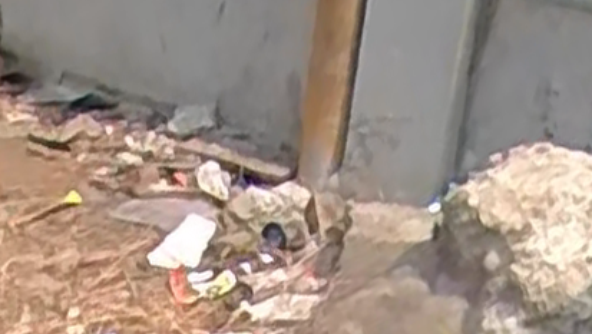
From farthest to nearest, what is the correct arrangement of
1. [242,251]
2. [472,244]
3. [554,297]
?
[242,251]
[472,244]
[554,297]

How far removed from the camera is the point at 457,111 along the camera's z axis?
5.492 feet

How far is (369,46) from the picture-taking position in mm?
1716

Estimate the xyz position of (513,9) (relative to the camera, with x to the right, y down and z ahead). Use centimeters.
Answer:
(32.5, -23.6, 162.7)

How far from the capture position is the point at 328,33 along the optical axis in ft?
5.687

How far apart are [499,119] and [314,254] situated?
34.4 cm

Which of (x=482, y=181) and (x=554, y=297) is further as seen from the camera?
(x=482, y=181)

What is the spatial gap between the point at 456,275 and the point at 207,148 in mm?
626

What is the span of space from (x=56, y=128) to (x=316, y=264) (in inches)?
27.22

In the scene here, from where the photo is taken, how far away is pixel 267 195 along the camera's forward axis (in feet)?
5.862

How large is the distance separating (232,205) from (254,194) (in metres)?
0.087

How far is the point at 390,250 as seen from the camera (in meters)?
1.534

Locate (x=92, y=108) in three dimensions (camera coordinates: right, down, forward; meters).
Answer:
(-0.389, -0.112, 2.042)

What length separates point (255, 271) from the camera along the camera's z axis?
1.588 m

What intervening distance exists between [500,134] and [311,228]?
322 mm

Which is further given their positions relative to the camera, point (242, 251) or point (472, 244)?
point (242, 251)

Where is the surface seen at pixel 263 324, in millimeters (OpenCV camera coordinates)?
(-44, 209, 1438)

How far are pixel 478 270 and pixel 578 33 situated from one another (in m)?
0.434

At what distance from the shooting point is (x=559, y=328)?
3.852 feet

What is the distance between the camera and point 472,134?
1.663m

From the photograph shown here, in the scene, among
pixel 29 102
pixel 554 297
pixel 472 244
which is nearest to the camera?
pixel 554 297

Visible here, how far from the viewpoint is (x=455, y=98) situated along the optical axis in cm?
165.0
